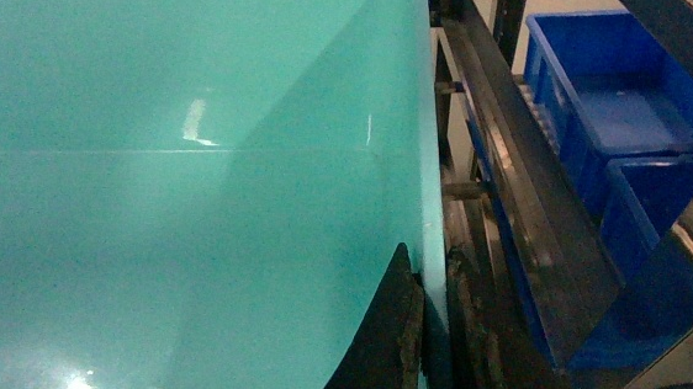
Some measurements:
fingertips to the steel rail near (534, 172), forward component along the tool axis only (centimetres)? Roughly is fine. 32
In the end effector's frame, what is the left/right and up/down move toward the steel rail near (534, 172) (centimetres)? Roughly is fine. right by 13; down by 19
